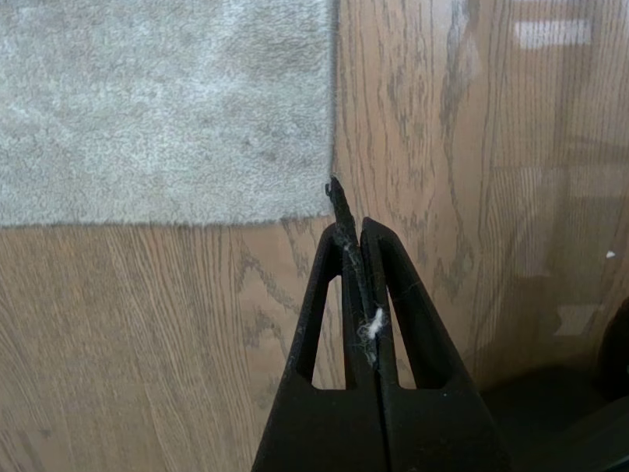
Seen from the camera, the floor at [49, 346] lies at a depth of 57.6 cm.
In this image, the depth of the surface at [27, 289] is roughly 54.4 cm.
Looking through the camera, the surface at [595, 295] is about 53.5 cm away.
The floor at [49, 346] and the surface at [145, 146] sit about 28.4 cm from each other.
